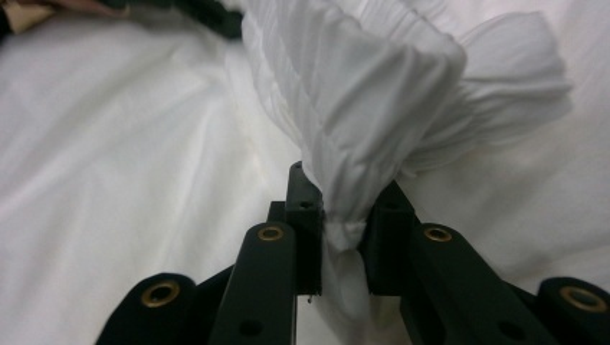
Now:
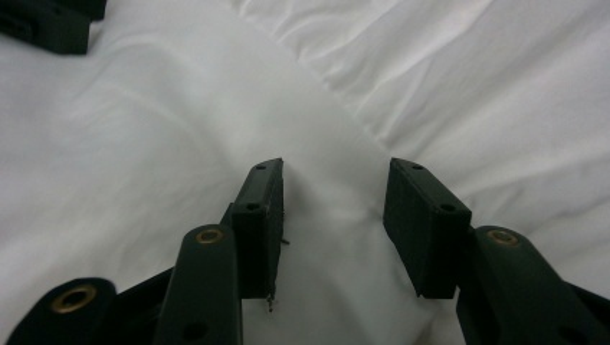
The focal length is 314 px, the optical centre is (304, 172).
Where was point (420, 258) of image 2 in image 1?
on the gripper
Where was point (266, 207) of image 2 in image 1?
on the gripper
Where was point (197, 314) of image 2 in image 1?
on the gripper
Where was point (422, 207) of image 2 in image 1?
on the gripper
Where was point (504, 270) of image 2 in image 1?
on the gripper
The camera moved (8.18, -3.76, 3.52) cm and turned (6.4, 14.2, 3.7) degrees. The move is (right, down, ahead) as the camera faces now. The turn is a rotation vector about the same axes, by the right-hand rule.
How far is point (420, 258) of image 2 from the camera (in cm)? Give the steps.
Same point in image 1: it moves with the camera, so can't triangulate
Depth ≈ 7.7 cm
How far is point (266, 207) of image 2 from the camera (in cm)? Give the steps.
Same point in image 1: it moves with the camera, so can't triangulate
Depth ≈ 7.4 cm
